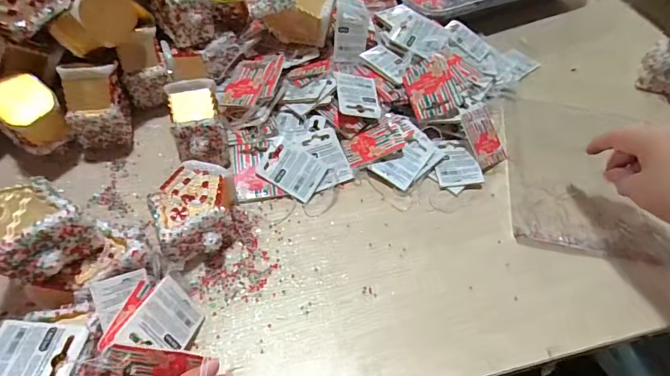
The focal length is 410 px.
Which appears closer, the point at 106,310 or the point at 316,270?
the point at 106,310

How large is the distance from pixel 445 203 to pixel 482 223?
39mm

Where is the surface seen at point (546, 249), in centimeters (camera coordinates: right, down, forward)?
(19.4, 5.6, 37.7)

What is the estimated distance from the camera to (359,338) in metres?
0.318

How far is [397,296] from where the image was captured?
0.341 metres

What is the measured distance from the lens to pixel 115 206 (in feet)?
1.245

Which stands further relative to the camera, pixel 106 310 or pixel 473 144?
pixel 473 144

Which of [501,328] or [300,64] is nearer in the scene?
[501,328]

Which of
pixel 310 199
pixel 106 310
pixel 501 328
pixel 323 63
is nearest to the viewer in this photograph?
pixel 106 310

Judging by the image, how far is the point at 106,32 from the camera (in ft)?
1.207

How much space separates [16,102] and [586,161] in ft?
1.873

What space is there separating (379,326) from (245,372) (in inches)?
4.20

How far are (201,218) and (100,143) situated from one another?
0.171m

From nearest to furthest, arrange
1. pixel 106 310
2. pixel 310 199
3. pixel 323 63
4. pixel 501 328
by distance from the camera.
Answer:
pixel 106 310 → pixel 501 328 → pixel 310 199 → pixel 323 63

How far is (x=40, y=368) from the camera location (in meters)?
0.246

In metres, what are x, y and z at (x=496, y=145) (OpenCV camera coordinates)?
(0.170, -0.044, 0.431)

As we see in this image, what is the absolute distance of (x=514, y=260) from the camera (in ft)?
1.207

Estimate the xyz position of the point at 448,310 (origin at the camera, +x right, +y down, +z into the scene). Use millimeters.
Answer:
(93, 101, 338)

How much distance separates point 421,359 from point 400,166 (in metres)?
0.181

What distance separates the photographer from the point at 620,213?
40.6cm

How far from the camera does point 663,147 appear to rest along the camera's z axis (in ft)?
1.016

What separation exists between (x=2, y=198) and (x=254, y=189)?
0.622 ft

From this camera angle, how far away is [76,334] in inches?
10.21
